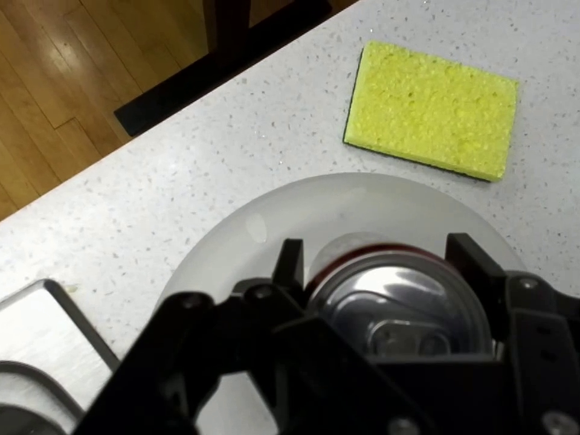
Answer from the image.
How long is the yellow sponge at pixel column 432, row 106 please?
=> I'd put the yellow sponge at pixel column 432, row 106 at 11.3 centimeters.
